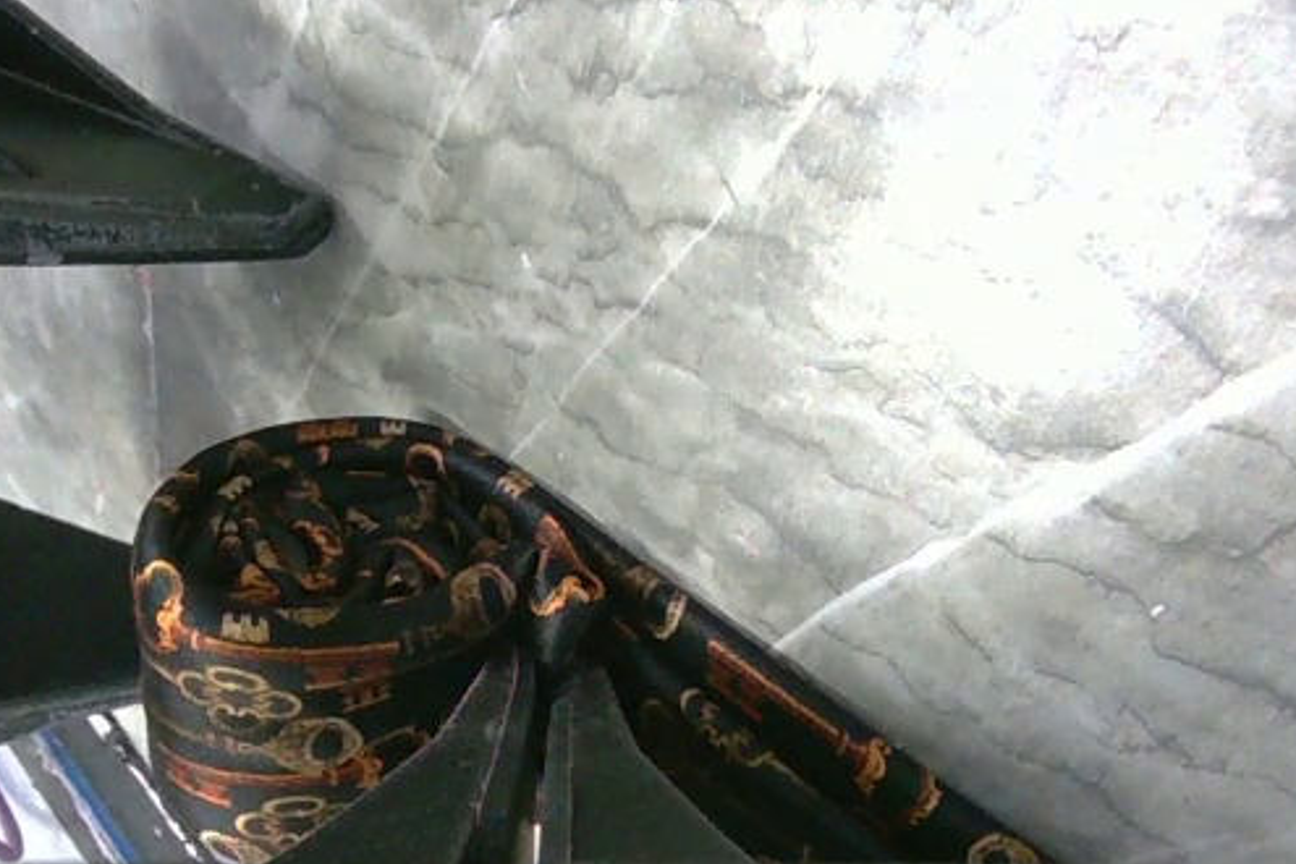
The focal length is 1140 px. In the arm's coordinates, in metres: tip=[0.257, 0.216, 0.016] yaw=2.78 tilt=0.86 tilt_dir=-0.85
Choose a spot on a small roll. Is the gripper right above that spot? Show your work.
Small roll: at (318, 606)
Spot straight below the gripper: (595, 648)
Error right in the picture ≈ -0.016 m
Error up in the picture ≈ 0.013 m
Picture right, in the arm's axes = (cos(yaw), sin(yaw)) = (cos(2.78), sin(2.78)) = (-0.935, 0.354)
Picture up, in the arm's axes = (-sin(yaw), cos(yaw)) = (-0.354, -0.935)
Move = error right × picture right + error up × picture up = -0.016 × (-0.935, 0.354) + 0.013 × (-0.354, -0.935) = (0.010, -0.018) m
Goal = tip + move = (0.257, 0.216) + (0.010, -0.018) = (0.267, 0.198) m
Distance to move = √(0.010² + (-0.018)²) = 0.021 m
Lined up (within 0.02 m)? 0.021 ≥ 0.02, so no
